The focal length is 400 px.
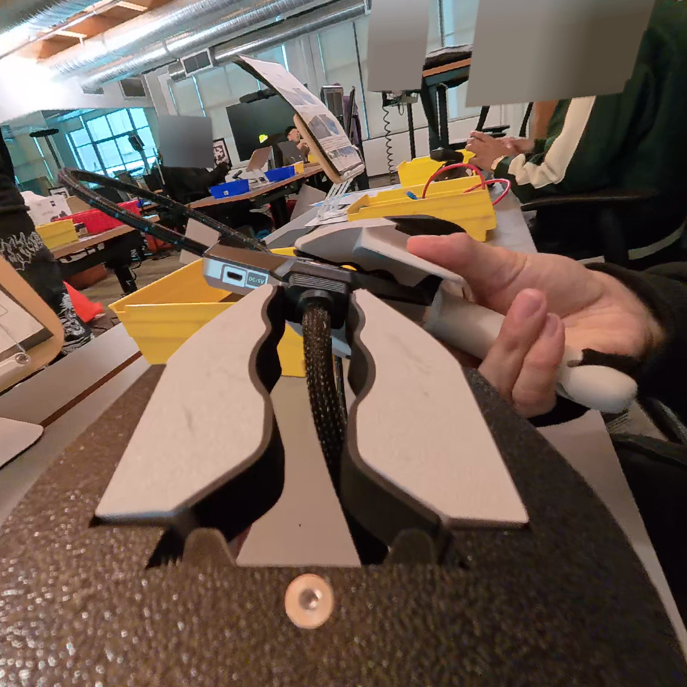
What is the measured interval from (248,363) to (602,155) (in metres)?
1.08

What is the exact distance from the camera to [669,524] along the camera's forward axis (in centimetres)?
30.7

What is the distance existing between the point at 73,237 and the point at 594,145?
82.63 inches

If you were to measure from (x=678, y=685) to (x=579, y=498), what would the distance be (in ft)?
0.08

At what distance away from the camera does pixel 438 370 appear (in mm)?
94

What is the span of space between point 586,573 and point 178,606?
0.06 meters

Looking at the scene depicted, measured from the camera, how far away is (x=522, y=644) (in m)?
0.05

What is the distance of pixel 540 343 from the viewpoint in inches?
7.01

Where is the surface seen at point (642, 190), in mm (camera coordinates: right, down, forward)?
(597, -312, 842)

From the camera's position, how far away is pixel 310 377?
0.384 ft

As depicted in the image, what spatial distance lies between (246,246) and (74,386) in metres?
0.49

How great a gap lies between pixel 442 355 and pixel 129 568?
75 millimetres

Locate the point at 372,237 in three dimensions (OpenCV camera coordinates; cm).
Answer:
(1.2, -4.9, 17.9)

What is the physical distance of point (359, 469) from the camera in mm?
71

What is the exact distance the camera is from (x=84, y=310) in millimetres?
3082

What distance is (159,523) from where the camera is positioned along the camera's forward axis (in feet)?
0.20

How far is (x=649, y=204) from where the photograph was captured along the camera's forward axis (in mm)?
897

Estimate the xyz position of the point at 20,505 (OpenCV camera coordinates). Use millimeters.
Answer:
(-52, 26, 61)
